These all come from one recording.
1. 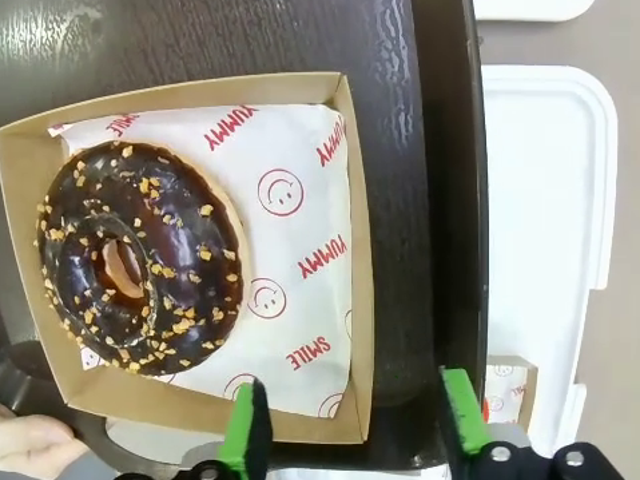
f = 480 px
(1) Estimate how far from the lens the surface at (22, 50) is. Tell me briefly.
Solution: Depth: 18.0 cm.
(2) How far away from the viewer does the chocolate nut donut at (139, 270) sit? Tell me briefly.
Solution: It's roughly 16.2 cm from the lens.
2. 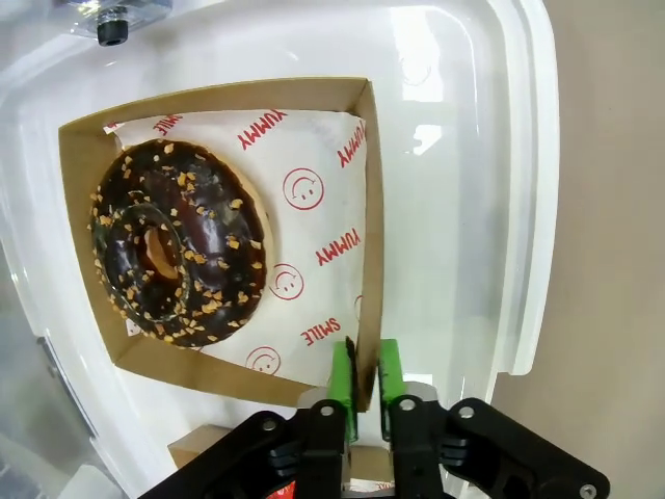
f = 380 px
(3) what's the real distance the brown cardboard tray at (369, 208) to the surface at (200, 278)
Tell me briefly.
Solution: Estimated: 6.9 cm.
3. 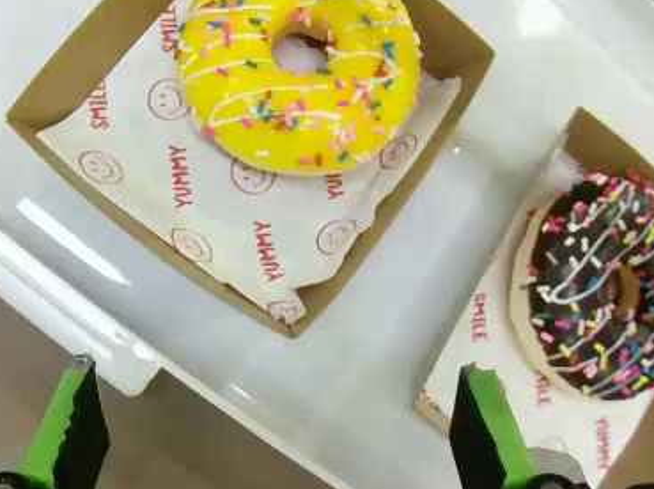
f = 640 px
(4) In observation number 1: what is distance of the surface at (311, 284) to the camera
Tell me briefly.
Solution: It's 16.5 cm away.
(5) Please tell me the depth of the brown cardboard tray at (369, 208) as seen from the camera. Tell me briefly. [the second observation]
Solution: 13.4 cm or so.
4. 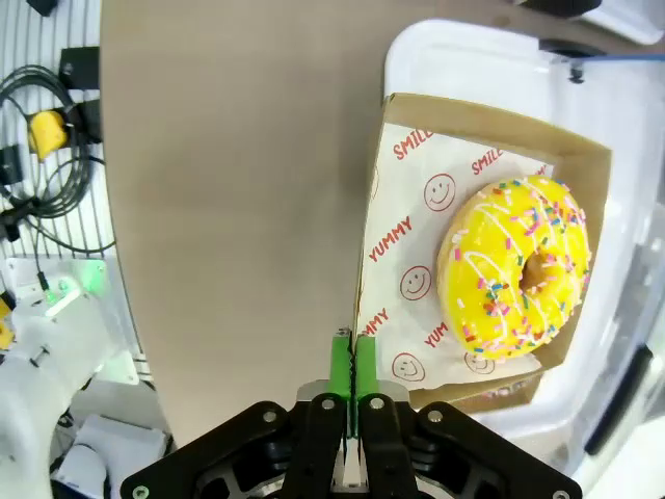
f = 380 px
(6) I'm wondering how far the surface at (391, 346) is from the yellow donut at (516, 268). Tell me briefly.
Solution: Straight line: 6.6 cm.
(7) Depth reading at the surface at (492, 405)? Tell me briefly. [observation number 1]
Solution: The depth is 42.7 cm.
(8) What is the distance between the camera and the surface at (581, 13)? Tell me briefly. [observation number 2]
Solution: Looks like 11.2 cm.
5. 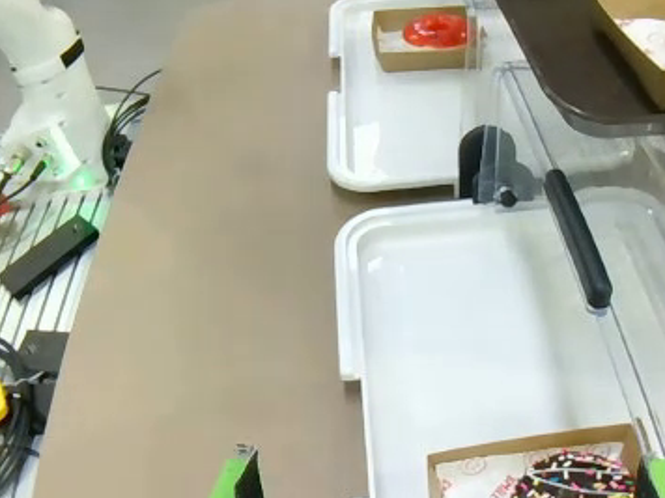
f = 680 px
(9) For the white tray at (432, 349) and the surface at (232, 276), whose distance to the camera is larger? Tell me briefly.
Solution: That would be the surface at (232, 276).
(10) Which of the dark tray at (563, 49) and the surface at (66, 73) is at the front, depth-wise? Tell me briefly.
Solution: That's the dark tray at (563, 49).
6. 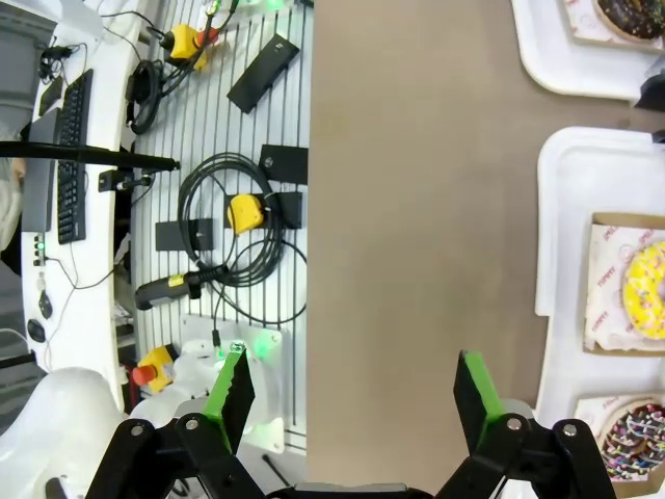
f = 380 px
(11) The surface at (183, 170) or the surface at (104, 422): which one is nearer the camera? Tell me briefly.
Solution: Going with the surface at (104, 422).
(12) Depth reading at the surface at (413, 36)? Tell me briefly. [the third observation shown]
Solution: Roughly 23.5 cm from the viewpoint.
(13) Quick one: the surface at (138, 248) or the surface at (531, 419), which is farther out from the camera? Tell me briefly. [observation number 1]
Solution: Farther: the surface at (531, 419)
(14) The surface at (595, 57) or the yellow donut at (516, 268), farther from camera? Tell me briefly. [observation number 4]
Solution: The surface at (595, 57), it's more distant.
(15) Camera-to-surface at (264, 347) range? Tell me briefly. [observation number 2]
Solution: Roughly 18.6 cm from the viewpoint.
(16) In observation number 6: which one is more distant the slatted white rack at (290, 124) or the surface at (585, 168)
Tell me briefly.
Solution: Farther: the slatted white rack at (290, 124)
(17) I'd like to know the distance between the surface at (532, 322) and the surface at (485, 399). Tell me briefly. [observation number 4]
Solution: Around 27.8 cm, point to point.
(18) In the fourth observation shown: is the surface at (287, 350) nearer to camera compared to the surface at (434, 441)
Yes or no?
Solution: no
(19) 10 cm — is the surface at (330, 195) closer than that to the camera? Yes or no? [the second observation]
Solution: no
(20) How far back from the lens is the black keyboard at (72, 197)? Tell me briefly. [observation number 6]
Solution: Somewhere near 73.8 cm.
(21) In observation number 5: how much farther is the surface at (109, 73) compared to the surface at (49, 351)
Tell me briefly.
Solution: About 209.4 cm.
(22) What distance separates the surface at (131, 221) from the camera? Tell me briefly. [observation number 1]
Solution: Close to 15.5 cm.
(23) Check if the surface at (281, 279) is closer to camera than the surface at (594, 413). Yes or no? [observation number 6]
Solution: no
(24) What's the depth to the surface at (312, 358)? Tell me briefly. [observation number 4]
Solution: Its depth is about 38.6 cm.
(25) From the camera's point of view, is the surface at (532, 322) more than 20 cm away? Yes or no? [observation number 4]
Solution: no
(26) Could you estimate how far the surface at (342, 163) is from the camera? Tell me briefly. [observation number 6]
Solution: Roughly 41.1 cm from the viewpoint.
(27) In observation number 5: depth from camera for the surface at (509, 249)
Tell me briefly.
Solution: Maybe 58.1 cm.
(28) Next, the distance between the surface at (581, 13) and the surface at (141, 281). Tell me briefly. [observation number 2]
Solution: Roughly 22.4 cm in a straight line.
